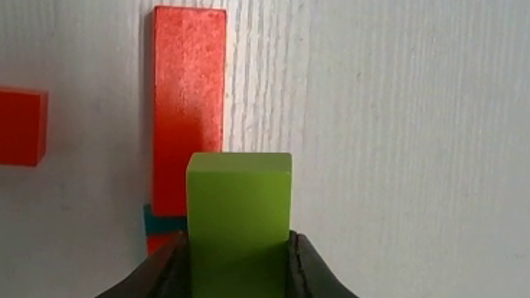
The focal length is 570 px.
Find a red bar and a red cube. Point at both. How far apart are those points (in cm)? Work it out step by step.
Red bar: pixel (187, 32), depth ≈ 19.7 cm
Red cube: pixel (2, 118), depth ≈ 18.8 cm
Offset in the image plane ≈ 6.9 cm
Depth offset = 19.7 − 18.8 = 0.9 cm
Straight-line distance = √(offset in the image plane² + depth offset²) = √(6.9² + 0.9²) = 7.0 cm
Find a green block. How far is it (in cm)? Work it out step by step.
Pixel: (239, 193)
Edge pixels: (190, 248), (287, 248)
Apparent size = 287 − 190 = 97 px
Physical size ≈ 2.4 cm
Depth = focal length × physical size ÷ apparent size = 570 × 2.4 ÷ 97 = 14.1 cm
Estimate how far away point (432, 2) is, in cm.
23.9
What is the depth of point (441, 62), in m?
0.246
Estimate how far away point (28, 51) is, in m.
0.207
